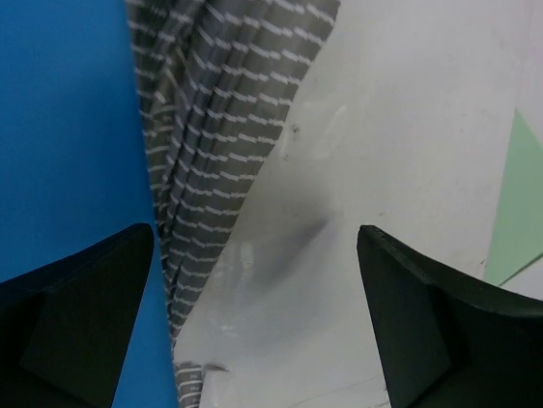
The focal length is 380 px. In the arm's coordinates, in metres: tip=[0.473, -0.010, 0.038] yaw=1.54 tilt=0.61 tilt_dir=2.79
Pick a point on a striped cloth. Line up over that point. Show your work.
Striped cloth: pixel (217, 119)
Where the gripper would land: (249, 221)
Offset right in the picture ≈ -0.013 m
Offset up in the picture ≈ 0.046 m
Picture right, in the arm's axes = (cos(yaw), sin(yaw)) = (cos(1.54), sin(1.54)) = (0.031, 1.000)
Picture up, in the arm's axes = (-sin(yaw), cos(yaw)) = (-1.000, 0.031)
Move = offset right × picture right + offset up × picture up = -0.013 × (0.031, 1.000) + 0.046 × (-1.000, 0.031) = (-0.046, -0.012) m
Target = tip + move = (0.473, -0.010) + (-0.046, -0.012) = (0.427, -0.022) m
Length of the move = √((-0.046)² + (-0.012)²) = 0.048 m
Already lined up (within 0.02 m)? 0.048 ≥ 0.02, so no
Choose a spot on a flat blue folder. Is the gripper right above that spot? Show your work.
Flat blue folder: pixel (44, 100)
Where the gripper would land: (249, 221)
Offset right in the picture ≈ -0.077 m
Offset up in the picture ≈ 0.051 m
Picture right, in the arm's axes = (cos(yaw), sin(yaw)) = (cos(1.54), sin(1.54)) = (0.031, 1.000)
Picture up, in the arm's axes = (-sin(yaw), cos(yaw)) = (-1.000, 0.031)
Move = offset right × picture right + offset up × picture up = -0.077 × (0.031, 1.000) + 0.051 × (-1.000, 0.031) = (-0.053, -0.075) m
Target = tip + move = (0.473, -0.010) + (-0.053, -0.075) = (0.420, -0.085) m
Length of the move = √((-0.053)² + (-0.075)²) = 0.092 m
Lined up (within 0.02 m)? 0.092 ≥ 0.02, so no
